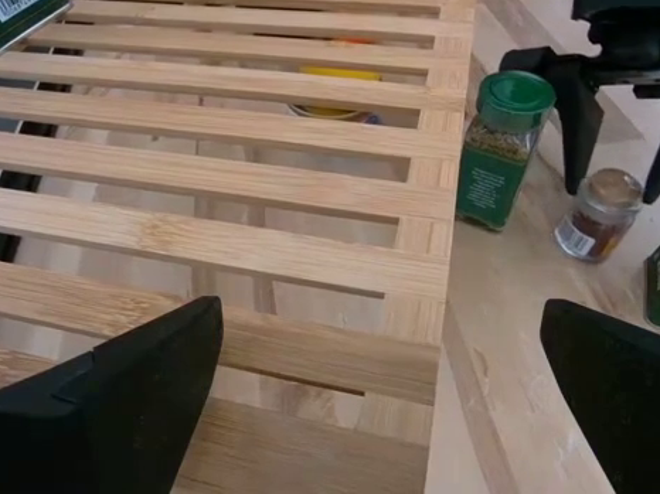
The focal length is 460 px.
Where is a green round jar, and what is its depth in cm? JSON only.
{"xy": [496, 147], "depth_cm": 28.7}
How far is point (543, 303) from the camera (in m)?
0.303
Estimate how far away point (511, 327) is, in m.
0.294
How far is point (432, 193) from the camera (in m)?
0.140
